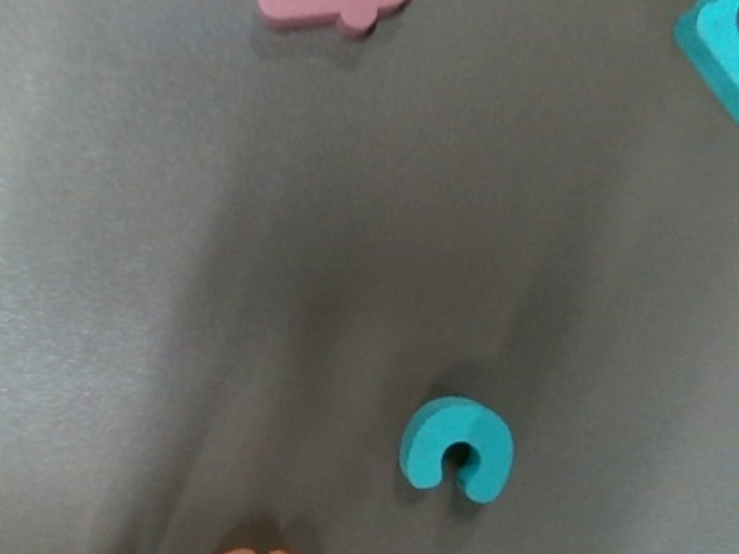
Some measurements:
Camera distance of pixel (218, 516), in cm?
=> 15.0
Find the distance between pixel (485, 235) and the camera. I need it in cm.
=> 16.3
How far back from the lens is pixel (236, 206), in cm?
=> 14.9
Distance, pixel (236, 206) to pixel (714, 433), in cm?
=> 12.8
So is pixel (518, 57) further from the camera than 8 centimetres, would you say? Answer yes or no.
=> Yes
